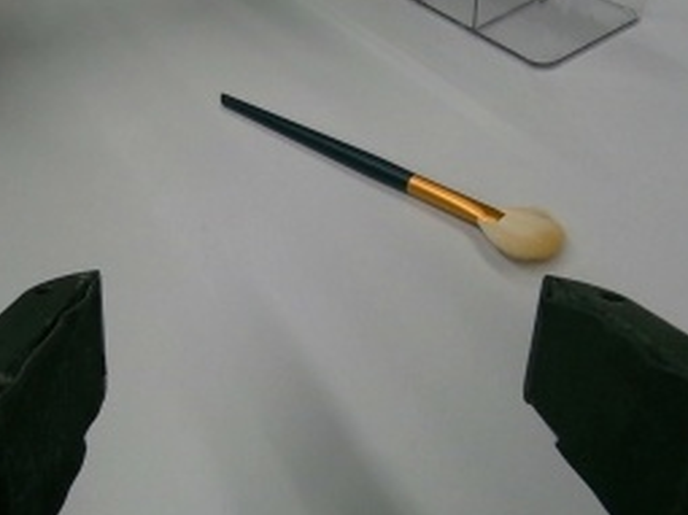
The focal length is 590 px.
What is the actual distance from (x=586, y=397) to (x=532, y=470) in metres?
0.08

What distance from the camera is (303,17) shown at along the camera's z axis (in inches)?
12.48

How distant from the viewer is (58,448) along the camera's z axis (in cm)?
7.6

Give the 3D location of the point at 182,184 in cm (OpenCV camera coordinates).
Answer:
(-6.9, -3.1, 24.4)

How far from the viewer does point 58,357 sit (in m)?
0.08

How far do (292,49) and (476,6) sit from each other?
9.1cm

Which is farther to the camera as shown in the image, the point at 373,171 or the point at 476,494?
the point at 373,171

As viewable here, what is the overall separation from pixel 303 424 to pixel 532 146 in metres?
0.14

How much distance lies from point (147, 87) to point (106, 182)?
0.07m

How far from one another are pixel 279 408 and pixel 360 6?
228 millimetres

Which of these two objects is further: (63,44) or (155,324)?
(63,44)

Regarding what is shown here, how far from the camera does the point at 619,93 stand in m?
0.25

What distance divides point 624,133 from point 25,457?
23.2 cm

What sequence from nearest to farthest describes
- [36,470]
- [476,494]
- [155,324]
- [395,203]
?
[36,470] → [476,494] → [155,324] → [395,203]

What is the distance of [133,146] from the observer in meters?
0.26

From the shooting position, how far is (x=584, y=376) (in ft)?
0.29

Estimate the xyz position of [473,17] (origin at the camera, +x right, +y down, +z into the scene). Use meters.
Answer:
(0.060, -0.114, 0.289)

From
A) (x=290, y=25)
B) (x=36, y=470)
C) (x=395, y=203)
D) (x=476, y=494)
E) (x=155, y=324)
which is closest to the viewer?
(x=36, y=470)

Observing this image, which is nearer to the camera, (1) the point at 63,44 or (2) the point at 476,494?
(2) the point at 476,494

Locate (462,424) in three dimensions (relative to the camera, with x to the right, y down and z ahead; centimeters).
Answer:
(3.3, 4.7, 17.0)

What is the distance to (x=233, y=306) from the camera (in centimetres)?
20.3

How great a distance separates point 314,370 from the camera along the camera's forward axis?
18.4cm

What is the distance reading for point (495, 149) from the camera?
0.24 m
